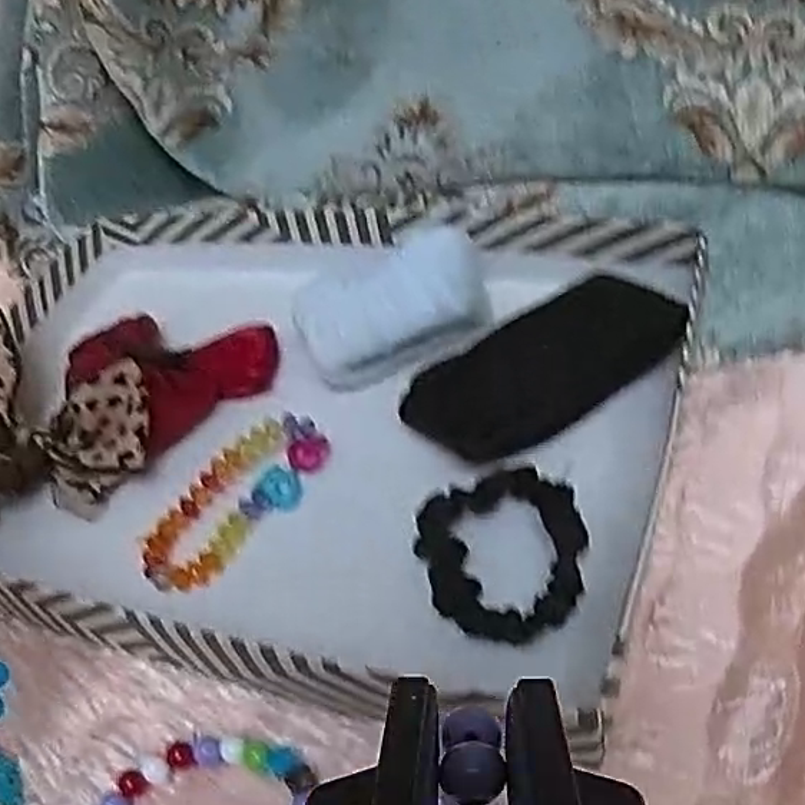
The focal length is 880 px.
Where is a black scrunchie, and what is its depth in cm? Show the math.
Location: (440, 550)
Opposite edges: (432, 588), (586, 529)
Size in pixels = √((586 - 432)² + (588 - 529)²) = 165 px
Physical size ≈ 5.4 cm
Depth = focal length · physical size / size in pixels = 880 · 5.4 / 165 = 28.8 cm
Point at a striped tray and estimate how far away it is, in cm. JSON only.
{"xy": [662, 252], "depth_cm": 36.4}
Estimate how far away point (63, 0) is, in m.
0.423
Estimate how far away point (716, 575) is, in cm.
28.4
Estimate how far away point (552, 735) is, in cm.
10.6
